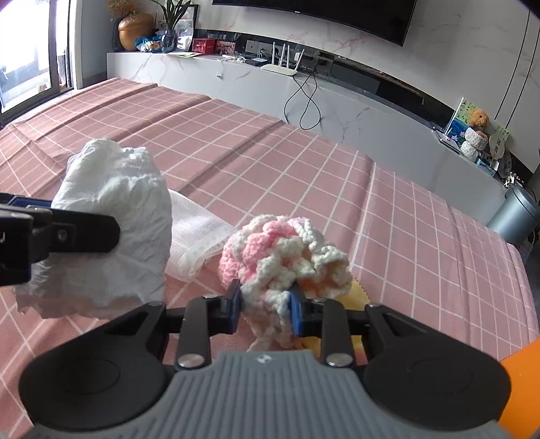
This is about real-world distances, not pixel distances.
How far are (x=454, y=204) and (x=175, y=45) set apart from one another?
213.6cm

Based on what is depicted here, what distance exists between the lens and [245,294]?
0.124 metres

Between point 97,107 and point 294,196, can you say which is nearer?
point 294,196

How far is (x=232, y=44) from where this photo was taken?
140.2cm

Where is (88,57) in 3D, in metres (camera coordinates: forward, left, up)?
(1.489, 1.633, 1.571)

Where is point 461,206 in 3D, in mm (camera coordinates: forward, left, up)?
(1129, -1118, 121)

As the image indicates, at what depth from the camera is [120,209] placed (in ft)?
0.371

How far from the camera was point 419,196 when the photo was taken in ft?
1.175

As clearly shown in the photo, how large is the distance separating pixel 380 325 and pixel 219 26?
196.2 cm

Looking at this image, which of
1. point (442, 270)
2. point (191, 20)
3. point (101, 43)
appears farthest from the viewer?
point (101, 43)

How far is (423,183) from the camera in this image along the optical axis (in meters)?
1.186

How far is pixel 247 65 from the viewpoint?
1.246 meters

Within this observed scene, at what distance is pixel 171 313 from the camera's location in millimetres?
86

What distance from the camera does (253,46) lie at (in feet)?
4.423

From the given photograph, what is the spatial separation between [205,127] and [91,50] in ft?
7.751

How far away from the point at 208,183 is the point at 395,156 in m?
1.222

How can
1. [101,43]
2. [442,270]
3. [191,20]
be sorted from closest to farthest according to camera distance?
[442,270] < [191,20] < [101,43]

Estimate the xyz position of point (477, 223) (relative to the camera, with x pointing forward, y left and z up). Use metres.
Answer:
(0.356, -0.402, 0.008)

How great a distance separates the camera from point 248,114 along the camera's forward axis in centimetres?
43.8

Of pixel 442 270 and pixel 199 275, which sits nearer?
pixel 199 275

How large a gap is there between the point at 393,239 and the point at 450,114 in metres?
1.423

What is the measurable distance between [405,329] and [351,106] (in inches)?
51.73

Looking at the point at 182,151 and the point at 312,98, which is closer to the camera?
the point at 182,151
